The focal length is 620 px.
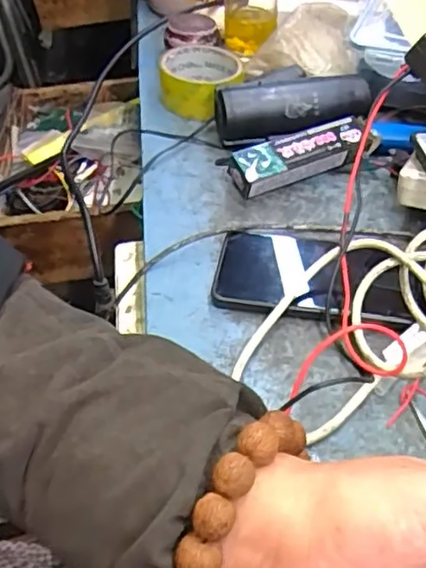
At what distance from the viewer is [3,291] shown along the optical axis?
1.234 ft

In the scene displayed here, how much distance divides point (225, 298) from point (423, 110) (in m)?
0.326

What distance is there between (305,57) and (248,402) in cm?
47.4

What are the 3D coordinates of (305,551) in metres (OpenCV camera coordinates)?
(0.039, 0.108, 0.263)

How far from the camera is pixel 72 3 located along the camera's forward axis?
4.109 ft

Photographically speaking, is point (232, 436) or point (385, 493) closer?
point (385, 493)

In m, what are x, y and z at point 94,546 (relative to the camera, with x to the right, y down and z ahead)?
(-0.052, 0.118, 0.301)

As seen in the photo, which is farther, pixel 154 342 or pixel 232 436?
pixel 154 342

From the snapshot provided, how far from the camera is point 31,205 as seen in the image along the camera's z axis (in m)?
0.721

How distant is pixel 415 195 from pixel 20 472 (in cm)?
34.8

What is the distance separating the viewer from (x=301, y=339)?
1.430 feet

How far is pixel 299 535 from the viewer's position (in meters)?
0.264

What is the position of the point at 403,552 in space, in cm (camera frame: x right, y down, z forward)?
(7.6, 10.6, 25.0)

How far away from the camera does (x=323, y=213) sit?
533 mm

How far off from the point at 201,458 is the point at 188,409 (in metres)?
0.029

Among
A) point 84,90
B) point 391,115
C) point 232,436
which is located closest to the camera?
point 232,436

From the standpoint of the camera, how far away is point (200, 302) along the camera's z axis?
46.1 centimetres

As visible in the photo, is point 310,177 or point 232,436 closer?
point 232,436

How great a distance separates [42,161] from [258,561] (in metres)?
0.588

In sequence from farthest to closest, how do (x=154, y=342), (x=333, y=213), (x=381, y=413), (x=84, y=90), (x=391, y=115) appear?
(x=84, y=90) > (x=391, y=115) > (x=333, y=213) > (x=381, y=413) > (x=154, y=342)

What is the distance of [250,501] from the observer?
10.94 inches

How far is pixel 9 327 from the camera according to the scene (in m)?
0.359

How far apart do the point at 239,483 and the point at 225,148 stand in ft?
1.291
